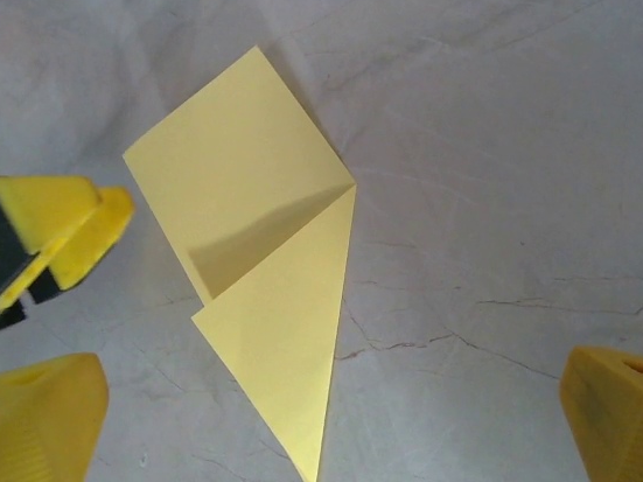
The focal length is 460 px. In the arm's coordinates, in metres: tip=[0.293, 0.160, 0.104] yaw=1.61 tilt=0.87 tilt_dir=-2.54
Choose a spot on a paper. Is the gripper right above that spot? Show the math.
Paper: at (249, 190)
Going straight down, the gripper lands at: (468, 348)
Error right in the picture ~ -0.100 m
Error up in the picture ~ 0.074 m
Picture right, in the arm's axes = (cos(yaw), sin(yaw)) = (cos(1.61), sin(1.61)) = (-0.039, 0.999)
Picture up, in the arm's axes = (-sin(yaw), cos(yaw)) = (-0.999, -0.039)
Move = error right * picture right + error up * picture up = -0.100 * (-0.039, 0.999) + 0.074 * (-0.999, -0.039) = (-0.070, -0.103) m
New position = tip + move = (0.293, 0.160) + (-0.070, -0.103) = (0.223, 0.057) m
Length of the move = sqrt((-0.070)**2 + (-0.103)**2) = 0.125 m
Lined up (within 0.02 m)? 0.125 >= 0.02, so no
